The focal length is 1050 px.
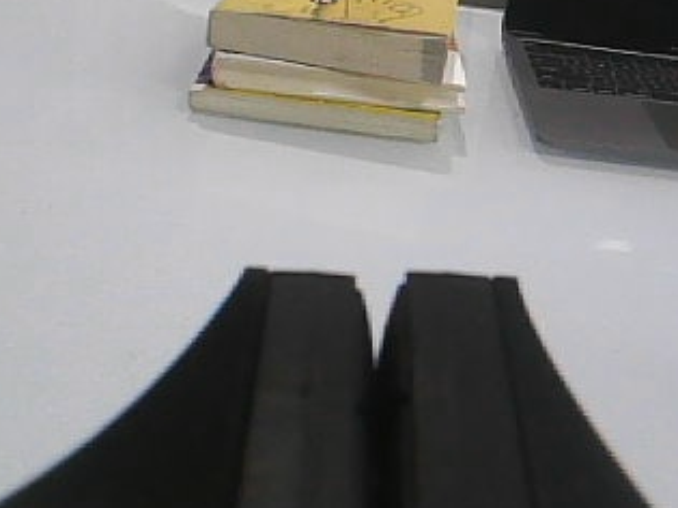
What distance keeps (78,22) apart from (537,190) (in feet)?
1.179

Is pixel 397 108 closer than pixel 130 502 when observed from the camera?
No

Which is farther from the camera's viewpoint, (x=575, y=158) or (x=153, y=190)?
(x=575, y=158)

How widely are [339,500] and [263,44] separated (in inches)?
22.19

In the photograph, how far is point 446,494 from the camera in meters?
0.081

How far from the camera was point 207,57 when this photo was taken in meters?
0.720

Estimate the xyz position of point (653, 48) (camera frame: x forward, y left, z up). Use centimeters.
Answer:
(82.1, -25.1, 16.3)

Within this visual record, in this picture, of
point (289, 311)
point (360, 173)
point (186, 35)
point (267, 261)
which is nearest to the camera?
point (289, 311)

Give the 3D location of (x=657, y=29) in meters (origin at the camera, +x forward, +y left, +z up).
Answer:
(0.817, -0.253, 0.177)

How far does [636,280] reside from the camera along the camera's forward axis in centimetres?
52.4

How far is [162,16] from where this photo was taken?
30.89 inches

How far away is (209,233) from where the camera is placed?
520 millimetres

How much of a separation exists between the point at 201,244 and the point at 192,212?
0.031 m

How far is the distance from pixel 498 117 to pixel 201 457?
622 mm

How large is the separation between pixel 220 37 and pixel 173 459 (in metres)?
0.564

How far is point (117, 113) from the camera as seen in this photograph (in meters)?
0.628

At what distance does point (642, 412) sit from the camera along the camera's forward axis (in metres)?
0.436

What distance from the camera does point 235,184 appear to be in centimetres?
56.6

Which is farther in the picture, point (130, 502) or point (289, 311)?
point (289, 311)

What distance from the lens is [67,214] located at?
1.709 feet

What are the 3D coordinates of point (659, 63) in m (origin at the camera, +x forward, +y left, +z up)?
(0.793, -0.247, 0.145)

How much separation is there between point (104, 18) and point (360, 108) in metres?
0.242

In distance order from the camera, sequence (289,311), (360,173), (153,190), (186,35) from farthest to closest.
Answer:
(186,35), (360,173), (153,190), (289,311)
